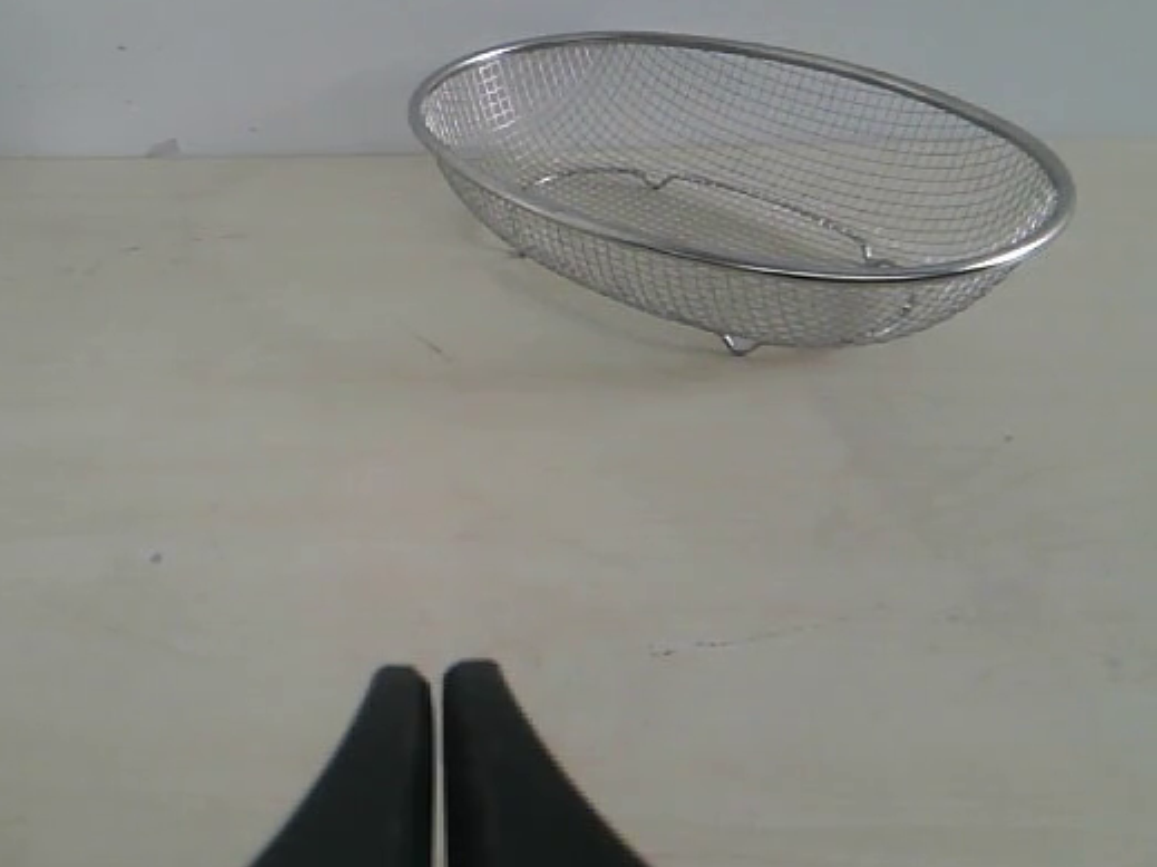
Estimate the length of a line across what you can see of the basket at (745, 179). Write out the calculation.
True size ~ 27.6 cm
Edges: (418, 137), (1038, 254)
Size in pixels = sqrt((1038 - 418)**2 + (254 - 137)**2) = 631 px
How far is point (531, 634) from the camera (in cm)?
35.4
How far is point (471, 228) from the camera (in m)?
0.599
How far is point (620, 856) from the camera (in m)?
0.079
